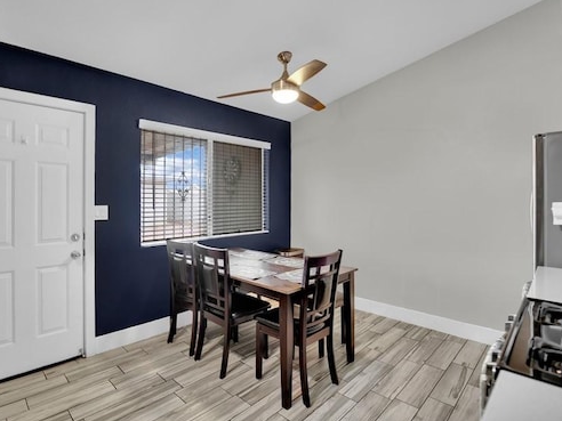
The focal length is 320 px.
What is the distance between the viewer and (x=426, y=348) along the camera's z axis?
298 cm

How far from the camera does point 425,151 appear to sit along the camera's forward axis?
3.40m

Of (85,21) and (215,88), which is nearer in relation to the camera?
(85,21)

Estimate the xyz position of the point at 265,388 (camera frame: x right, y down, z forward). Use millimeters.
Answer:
(-120, 1239, 2236)

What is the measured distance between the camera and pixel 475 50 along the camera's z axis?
3.10 m

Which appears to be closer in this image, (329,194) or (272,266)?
(272,266)

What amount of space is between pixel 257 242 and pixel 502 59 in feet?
10.1

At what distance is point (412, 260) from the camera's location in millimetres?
3512

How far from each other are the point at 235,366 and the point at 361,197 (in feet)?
7.61

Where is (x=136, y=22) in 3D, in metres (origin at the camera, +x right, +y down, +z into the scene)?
(-1.01, -1.31, 2.07)

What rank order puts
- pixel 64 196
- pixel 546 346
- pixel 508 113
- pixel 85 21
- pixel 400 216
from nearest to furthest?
pixel 546 346, pixel 85 21, pixel 64 196, pixel 508 113, pixel 400 216

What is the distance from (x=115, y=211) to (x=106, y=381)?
4.39 feet

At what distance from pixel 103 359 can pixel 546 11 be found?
461 cm

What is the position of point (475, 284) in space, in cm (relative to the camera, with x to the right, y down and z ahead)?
(179, 69, 317)

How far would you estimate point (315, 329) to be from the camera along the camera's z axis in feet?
7.36

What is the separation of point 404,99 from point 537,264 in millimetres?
2138

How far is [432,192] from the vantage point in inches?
133

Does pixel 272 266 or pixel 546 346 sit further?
pixel 272 266

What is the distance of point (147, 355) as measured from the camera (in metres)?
2.60

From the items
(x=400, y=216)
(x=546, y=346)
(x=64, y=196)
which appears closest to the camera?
(x=546, y=346)

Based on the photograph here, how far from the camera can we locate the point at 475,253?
3.16 m

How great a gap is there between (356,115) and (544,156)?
7.08 ft

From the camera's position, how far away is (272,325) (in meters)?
2.16
